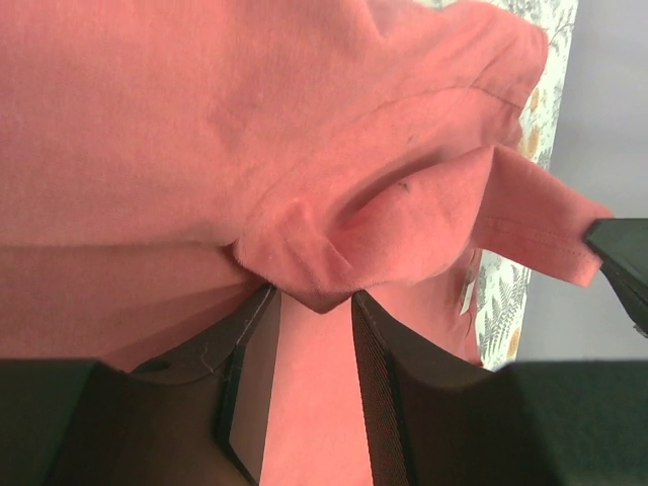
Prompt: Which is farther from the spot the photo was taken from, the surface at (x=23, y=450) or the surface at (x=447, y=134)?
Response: surface at (x=447, y=134)

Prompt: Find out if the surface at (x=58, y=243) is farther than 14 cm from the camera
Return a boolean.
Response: false

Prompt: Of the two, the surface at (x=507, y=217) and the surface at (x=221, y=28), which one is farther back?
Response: surface at (x=507, y=217)

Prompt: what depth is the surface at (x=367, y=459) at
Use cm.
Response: 9.0

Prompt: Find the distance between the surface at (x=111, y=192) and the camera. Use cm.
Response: 9.9

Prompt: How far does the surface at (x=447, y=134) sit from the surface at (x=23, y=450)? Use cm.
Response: 21.6

